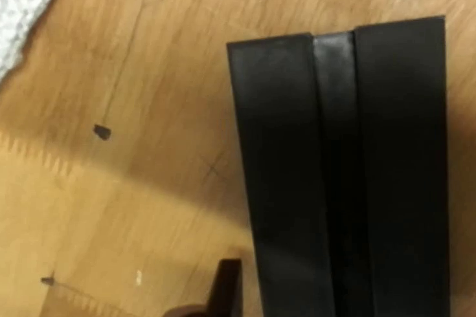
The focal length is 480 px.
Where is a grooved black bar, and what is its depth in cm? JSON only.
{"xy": [401, 47], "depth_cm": 13.6}
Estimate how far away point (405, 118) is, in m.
0.142
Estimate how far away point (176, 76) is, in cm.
16.1
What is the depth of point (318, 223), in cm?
15.3
